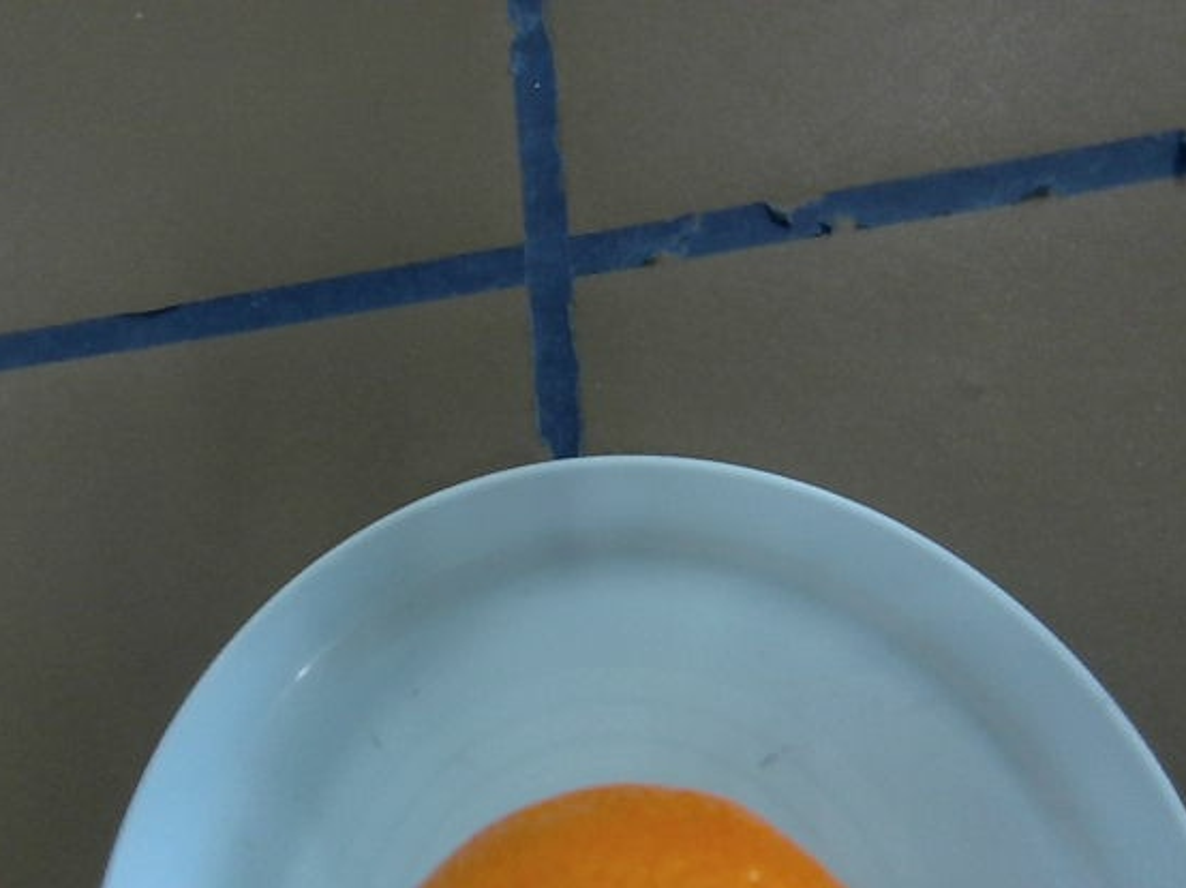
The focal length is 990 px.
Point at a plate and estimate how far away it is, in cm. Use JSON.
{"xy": [549, 630], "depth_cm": 19.4}
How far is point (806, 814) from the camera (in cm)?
17.7
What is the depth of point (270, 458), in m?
0.222
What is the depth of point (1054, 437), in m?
0.186
